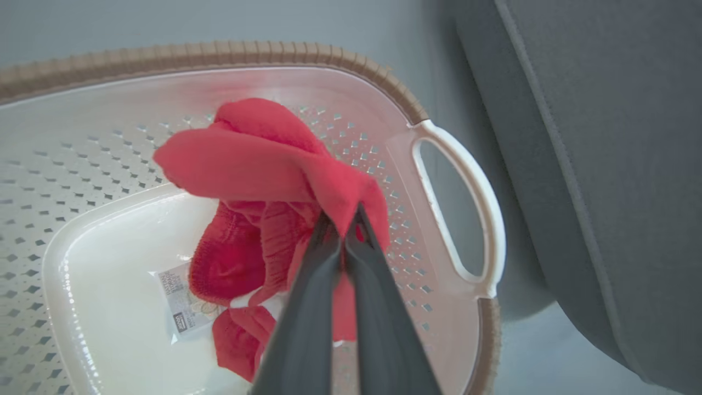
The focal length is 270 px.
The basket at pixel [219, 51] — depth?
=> 13.0 cm
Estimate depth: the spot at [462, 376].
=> 15.4 cm
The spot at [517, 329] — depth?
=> 34.7 cm
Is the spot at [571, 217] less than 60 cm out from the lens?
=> yes
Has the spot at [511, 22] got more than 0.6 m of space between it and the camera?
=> no
